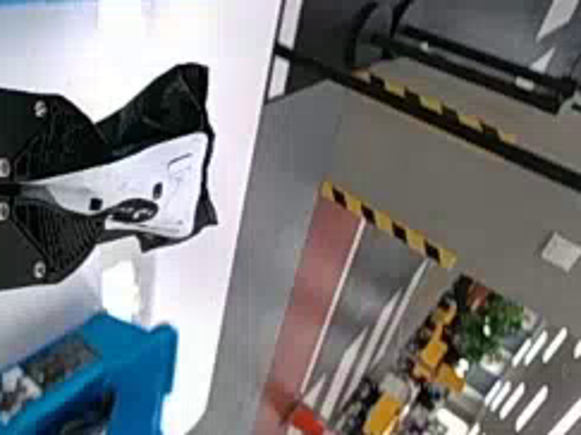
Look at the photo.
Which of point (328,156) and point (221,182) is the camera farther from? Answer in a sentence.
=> That would be point (328,156).
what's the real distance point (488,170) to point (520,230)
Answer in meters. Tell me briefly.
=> Just about 0.30 metres.
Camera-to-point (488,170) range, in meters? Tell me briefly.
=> 2.29 metres.
